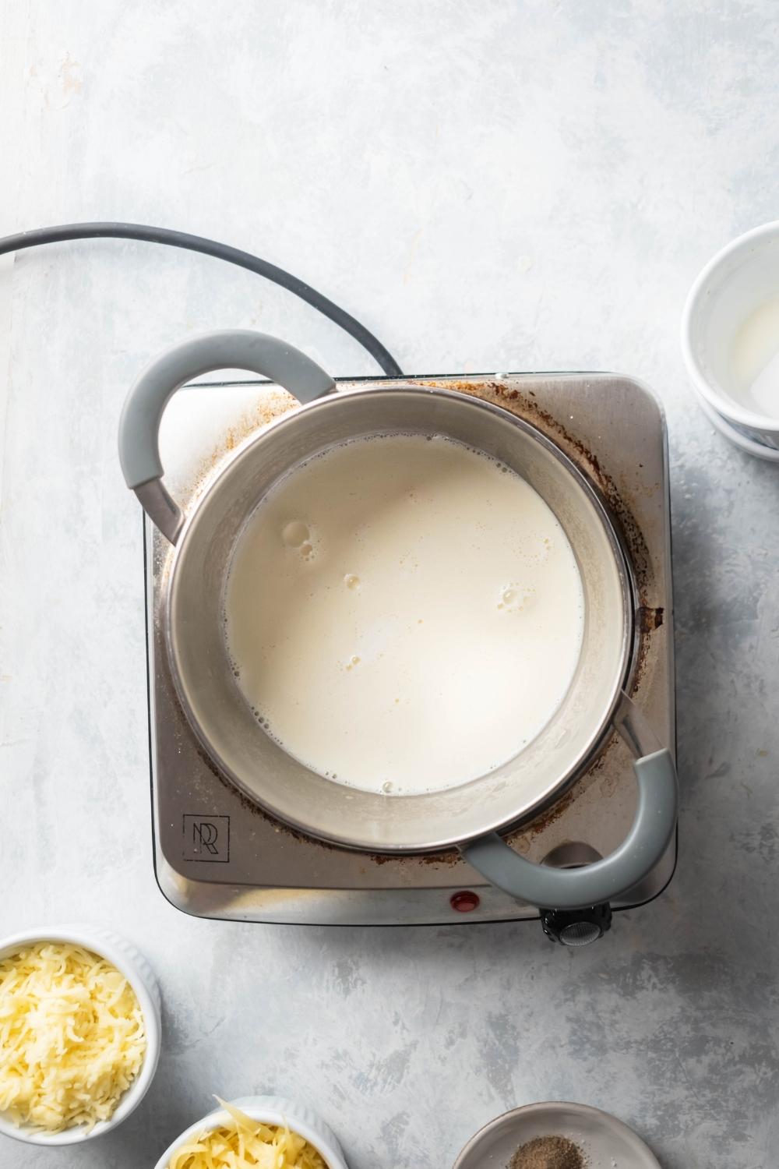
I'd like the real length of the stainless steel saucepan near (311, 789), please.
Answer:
29 cm
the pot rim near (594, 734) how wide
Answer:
19 cm
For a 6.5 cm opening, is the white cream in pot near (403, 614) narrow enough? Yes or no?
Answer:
No
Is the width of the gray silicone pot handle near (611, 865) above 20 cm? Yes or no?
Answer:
No
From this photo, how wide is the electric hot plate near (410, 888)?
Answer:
28 cm
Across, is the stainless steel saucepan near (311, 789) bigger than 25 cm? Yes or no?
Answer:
No
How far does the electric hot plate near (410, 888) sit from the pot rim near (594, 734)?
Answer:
12 cm
